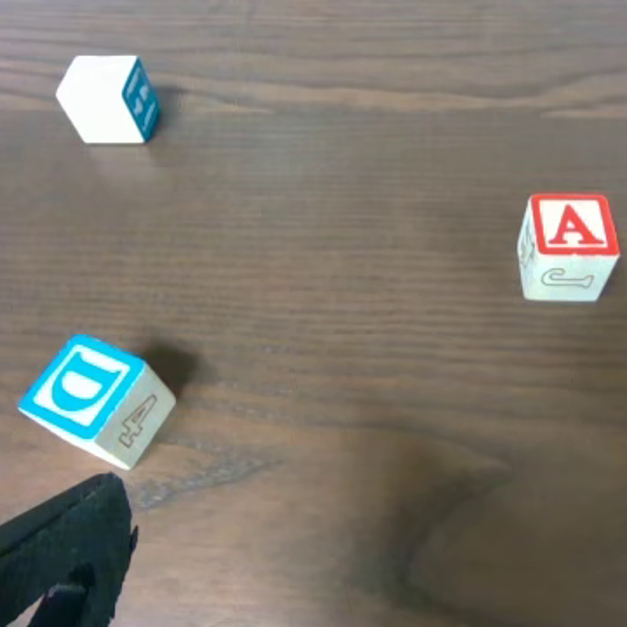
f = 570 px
Counting only the direction the gripper points, the white emblem at pixel (x=87, y=399) is ahead of the jaw tips by 7 cm.
Taken left-right from the claw, the white emblem at pixel (x=87, y=399) is located 10 cm left.
